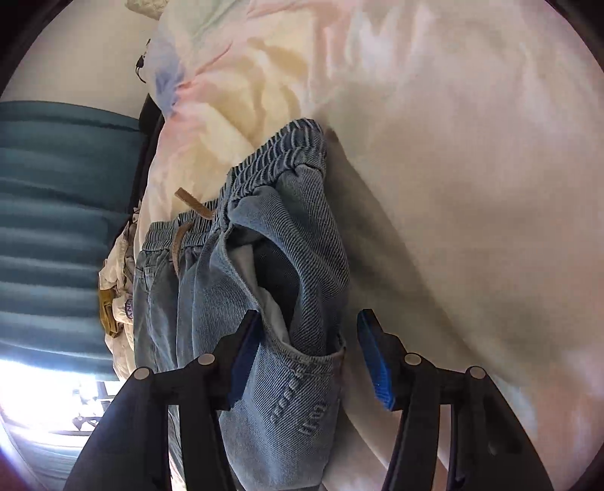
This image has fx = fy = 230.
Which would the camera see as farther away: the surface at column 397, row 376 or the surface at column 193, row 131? The surface at column 193, row 131
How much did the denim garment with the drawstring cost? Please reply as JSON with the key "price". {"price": "can't tell from the photo"}
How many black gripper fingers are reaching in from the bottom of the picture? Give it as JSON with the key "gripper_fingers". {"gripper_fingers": 2}
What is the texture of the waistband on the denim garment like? Gathered and ribbed
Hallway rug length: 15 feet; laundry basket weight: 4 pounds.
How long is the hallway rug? The hallway rug is 15 feet long.
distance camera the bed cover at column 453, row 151 About 8.1 cm
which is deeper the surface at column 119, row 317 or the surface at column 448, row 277 The surface at column 119, row 317
